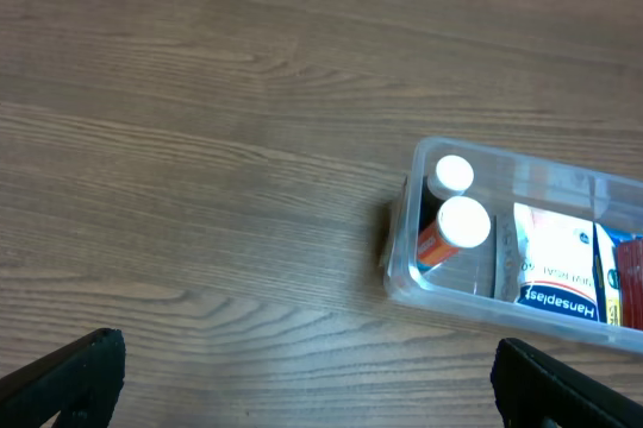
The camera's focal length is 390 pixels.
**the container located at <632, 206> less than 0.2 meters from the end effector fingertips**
No.

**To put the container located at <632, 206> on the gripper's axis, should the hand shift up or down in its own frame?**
Down.

